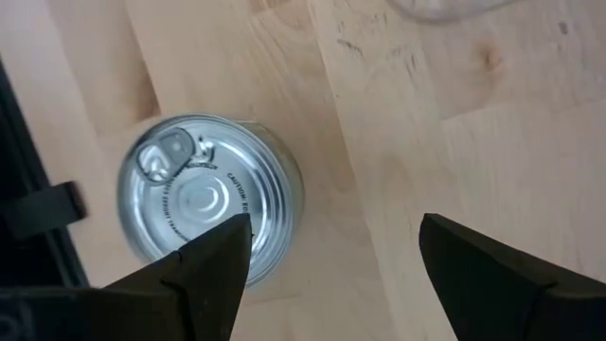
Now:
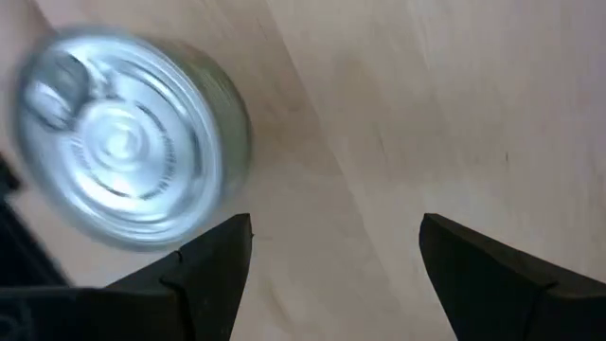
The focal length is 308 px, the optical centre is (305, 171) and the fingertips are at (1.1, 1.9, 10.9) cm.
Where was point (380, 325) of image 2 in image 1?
out of view
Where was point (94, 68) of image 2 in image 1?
[201, 144]
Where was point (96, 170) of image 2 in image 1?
[175, 219]
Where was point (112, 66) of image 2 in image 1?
[215, 144]
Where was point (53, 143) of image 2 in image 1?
[146, 193]
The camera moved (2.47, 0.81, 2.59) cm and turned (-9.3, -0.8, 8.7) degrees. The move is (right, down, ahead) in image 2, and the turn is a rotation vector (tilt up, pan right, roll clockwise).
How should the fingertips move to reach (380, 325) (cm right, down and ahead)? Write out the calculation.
Match in image 1: out of view, so can't triangulate
Estimated depth ≈ 16.3 cm
Right of the camera = (x - centre x) × depth / focal length = (380 - 305) × 16.3 / 308 = 4.0 cm
Down from the camera = (y - centre y) × depth / focal length = (325 - 171) × 16.3 / 308 = 8.2 cm
From the fingertips = (right, down, depth) - fingertips = (4.0, 8.2, 16.3) - (1.1, 1.9, 10.9) = (2.9, 6.3, 5.4) cm
Is that point where the fingertips would close? no
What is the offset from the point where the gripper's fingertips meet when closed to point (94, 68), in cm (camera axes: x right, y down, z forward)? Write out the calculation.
Match in image 1: (201, 144)
Lens distortion: small
With the camera's turn undone = (201, 144) rotated by (9.3, 0.8, -8.7) degrees = (197, 109)
Parallax in x = 197 - 94 = 103 px
Pixels from centre = 197 - 305 = -108 px
Depth = (focal length × move right - pixels from centre × move ahead) / parallax = (308 × 2.47 - (-108) × 2.59) / 103 = (760.76 - (-279.72)) / 103 = 1040.48 / 103 = 10.1 cm
Right of the camera = (x - centre x) × depth / focal length = (94 - 305) × 10.1 / 308 = -6.9 cm
Down from the camera = (y - centre y) × depth / focal length = (68 - 171) × 10.1 / 308 = -3.4 cm
From the fingertips = (right, down, depth) - fingertips = (-6.9, -3.4, 10.1) - (1.1, 1.9, 10.9) = (-8.0, -5.3, -0.8) cm
Is that point where the fingertips would close? no
